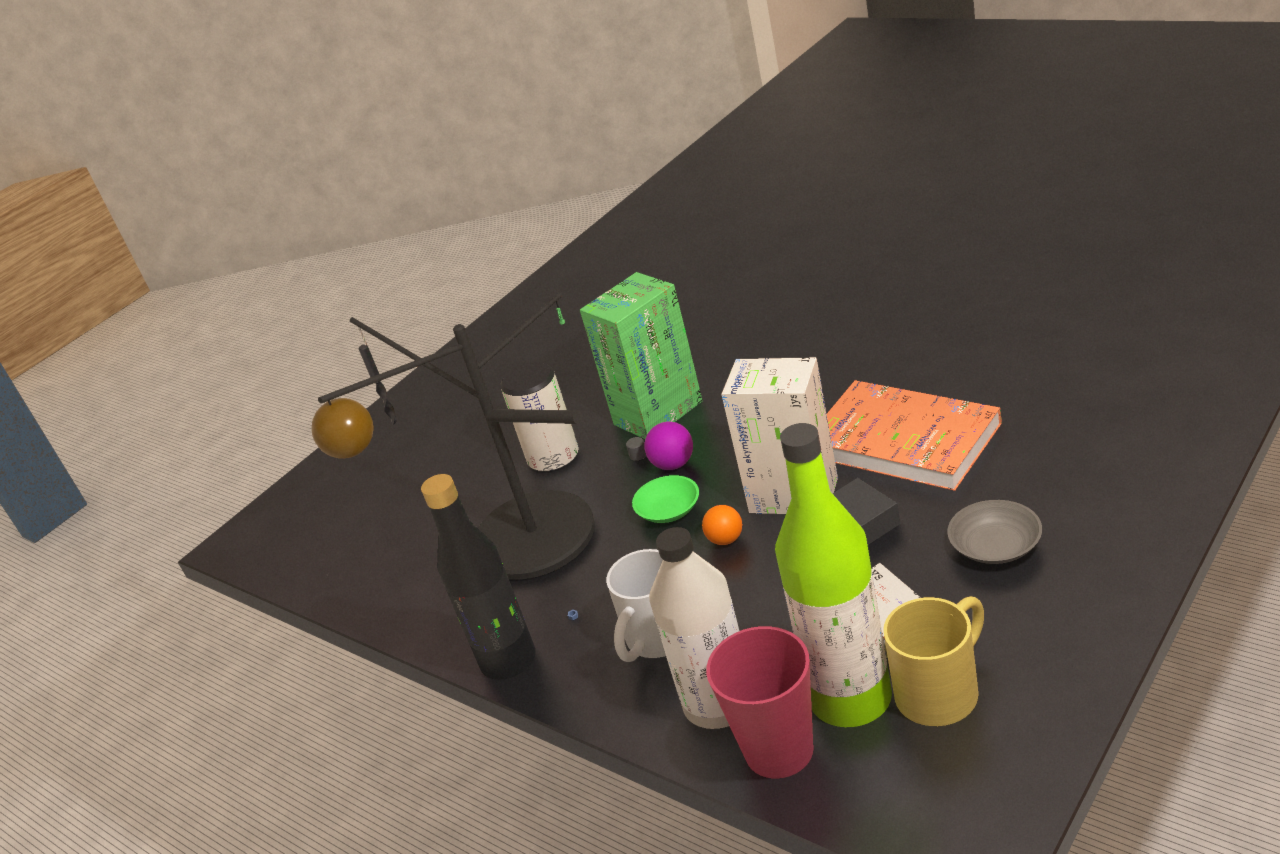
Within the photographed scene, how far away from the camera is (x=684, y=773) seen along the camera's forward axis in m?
1.15

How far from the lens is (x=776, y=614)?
1.28m

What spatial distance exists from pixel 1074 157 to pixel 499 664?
1181 millimetres

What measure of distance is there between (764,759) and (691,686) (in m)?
0.10

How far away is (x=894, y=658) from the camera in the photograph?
1.10 meters

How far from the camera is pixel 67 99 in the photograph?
3712 millimetres

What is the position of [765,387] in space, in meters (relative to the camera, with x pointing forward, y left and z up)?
(1.312, -0.128, 0.040)

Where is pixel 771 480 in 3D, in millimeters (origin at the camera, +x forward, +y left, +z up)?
(1375, -141, -57)

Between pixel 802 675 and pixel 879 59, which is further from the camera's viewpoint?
pixel 879 59

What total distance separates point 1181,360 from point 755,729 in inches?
28.50

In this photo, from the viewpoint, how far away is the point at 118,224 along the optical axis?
12.936 ft

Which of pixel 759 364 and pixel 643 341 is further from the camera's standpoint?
pixel 643 341

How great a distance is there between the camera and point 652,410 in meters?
1.55

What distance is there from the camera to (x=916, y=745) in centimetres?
111.4

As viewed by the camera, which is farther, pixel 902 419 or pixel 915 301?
pixel 915 301

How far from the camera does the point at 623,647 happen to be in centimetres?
122.1

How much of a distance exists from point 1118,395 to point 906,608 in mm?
464
